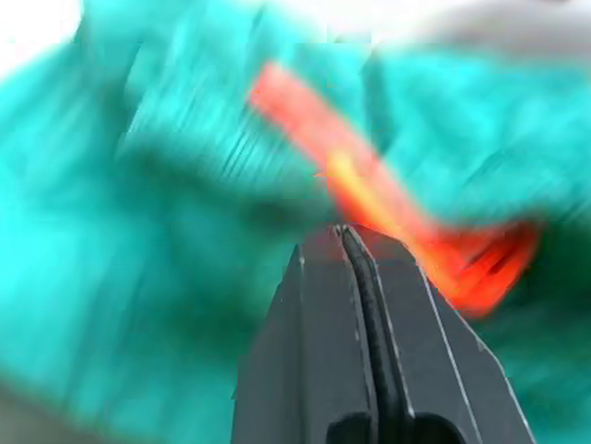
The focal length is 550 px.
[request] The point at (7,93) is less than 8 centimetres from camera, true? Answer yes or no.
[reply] No.
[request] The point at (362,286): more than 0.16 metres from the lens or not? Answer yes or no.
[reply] No.
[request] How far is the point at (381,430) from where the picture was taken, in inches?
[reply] That's 2.4 inches.
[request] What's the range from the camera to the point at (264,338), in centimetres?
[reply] It's about 6.9 centimetres away.
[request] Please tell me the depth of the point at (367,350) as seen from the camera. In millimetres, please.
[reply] The depth is 64 millimetres.
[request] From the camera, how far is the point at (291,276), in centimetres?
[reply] Somewhere near 7.5 centimetres.
